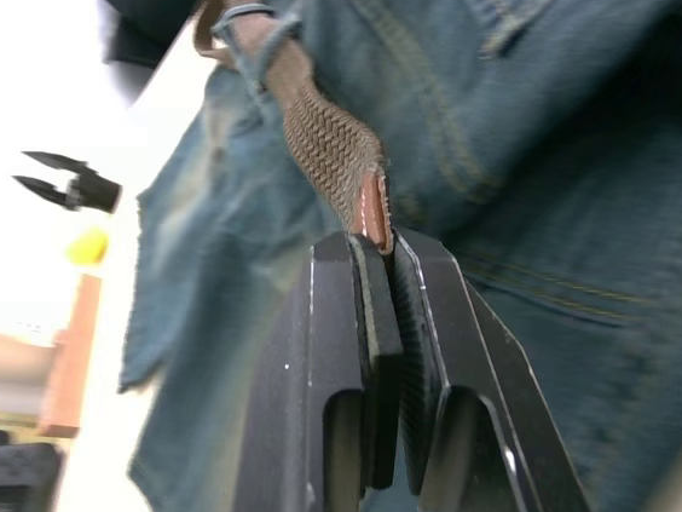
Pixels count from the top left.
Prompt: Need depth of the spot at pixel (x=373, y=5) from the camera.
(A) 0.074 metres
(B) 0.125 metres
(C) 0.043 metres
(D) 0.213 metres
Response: D

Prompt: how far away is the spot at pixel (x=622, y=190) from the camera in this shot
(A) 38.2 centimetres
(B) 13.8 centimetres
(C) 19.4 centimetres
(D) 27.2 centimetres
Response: B

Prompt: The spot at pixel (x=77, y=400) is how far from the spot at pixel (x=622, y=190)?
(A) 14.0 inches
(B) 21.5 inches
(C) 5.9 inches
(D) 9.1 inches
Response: B

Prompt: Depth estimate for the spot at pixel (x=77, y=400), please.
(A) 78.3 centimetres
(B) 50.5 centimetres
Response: B

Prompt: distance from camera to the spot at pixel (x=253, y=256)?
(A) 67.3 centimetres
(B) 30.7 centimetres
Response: B

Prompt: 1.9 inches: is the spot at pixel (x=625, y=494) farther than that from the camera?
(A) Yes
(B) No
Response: A

